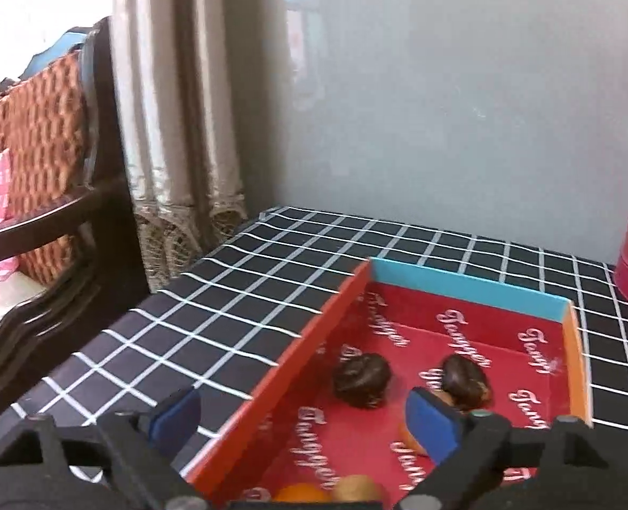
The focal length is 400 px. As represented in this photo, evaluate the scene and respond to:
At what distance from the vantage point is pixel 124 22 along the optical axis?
47.6 centimetres

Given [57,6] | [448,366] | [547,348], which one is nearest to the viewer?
[448,366]

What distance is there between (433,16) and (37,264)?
2.871 feet

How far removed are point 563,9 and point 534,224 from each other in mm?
295

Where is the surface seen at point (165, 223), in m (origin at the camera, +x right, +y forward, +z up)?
(-0.223, 0.574, 0.051)

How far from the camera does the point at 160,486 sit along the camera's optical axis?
5.9 centimetres

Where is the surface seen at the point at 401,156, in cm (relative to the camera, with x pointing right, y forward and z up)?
(12.1, 53.4, 13.8)

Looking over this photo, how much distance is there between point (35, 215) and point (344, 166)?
48.0 cm

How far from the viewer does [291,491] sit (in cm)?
16.3

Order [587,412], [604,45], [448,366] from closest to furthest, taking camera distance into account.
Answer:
[587,412] < [448,366] < [604,45]

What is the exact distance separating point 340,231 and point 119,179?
0.40 metres

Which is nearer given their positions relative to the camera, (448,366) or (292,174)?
(448,366)

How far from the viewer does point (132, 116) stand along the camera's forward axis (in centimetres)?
52.7

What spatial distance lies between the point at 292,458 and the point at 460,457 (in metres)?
0.16

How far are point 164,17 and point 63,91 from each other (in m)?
0.31

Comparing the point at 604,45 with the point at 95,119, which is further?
the point at 95,119

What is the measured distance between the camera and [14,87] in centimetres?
80.1

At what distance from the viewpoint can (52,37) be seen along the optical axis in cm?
91.2

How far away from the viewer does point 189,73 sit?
52.5 centimetres

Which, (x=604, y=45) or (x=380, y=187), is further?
(x=380, y=187)

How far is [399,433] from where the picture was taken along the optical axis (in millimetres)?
223

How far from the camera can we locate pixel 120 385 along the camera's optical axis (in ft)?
0.89

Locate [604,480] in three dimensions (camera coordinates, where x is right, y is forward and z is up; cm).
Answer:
(5.8, 5.3, -4.2)
